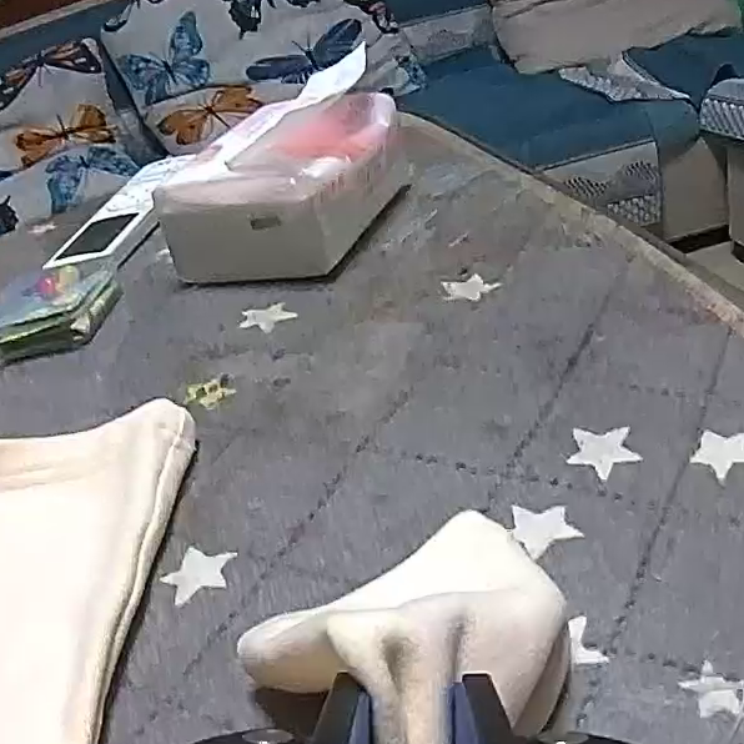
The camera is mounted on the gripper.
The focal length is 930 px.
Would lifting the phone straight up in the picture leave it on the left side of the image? Yes
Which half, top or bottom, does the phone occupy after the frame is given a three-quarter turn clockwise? Bottom
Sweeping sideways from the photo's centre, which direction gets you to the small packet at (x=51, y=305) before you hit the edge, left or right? Left
